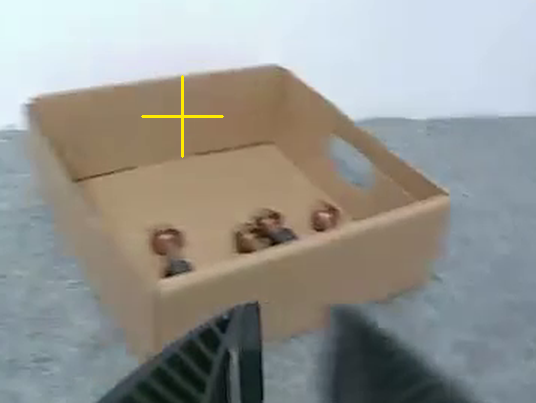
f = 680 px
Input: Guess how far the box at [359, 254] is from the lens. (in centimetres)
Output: 36.4
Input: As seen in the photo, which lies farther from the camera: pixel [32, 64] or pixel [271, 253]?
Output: pixel [32, 64]
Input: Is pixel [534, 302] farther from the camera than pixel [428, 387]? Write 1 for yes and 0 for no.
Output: 1
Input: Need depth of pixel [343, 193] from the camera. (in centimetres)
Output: 48.1
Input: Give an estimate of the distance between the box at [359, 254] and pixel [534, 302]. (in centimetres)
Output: 14.4
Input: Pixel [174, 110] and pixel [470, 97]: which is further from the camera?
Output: pixel [470, 97]
